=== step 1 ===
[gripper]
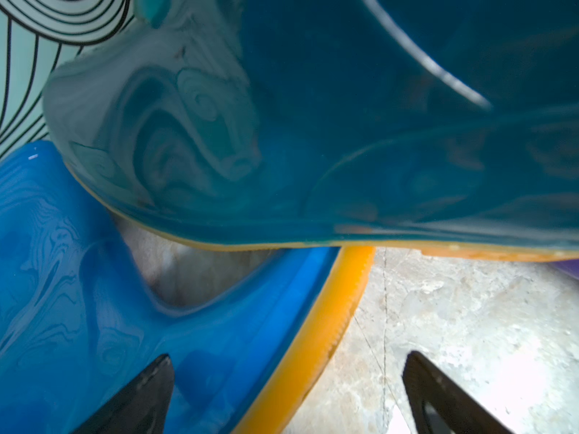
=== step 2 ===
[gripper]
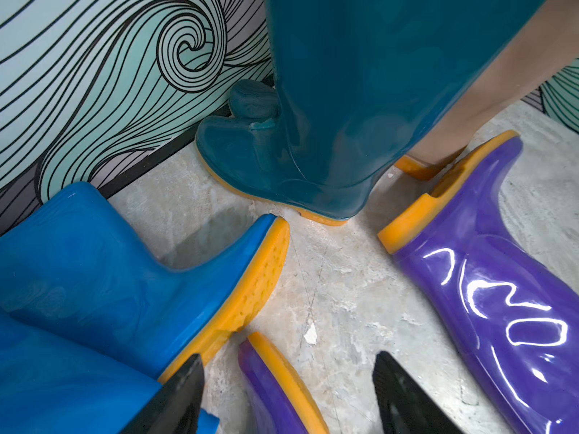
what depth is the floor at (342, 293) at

29.6 centimeters

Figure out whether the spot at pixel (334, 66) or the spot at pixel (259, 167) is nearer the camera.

the spot at pixel (334, 66)

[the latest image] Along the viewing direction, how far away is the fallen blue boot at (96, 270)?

25.5 centimeters

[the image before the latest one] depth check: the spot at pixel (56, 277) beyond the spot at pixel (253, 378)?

yes

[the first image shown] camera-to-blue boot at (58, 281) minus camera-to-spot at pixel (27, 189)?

-3.2 centimeters

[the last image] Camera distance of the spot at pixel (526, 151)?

40.9 centimeters

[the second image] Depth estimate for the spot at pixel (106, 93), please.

29.7 centimeters

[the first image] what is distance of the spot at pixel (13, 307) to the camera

15.8 centimeters

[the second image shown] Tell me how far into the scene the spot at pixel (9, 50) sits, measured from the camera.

22.4 centimeters

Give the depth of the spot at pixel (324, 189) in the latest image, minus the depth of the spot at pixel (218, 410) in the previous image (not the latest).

19.1 centimeters

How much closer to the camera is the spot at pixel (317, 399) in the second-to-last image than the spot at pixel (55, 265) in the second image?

10.6 centimeters

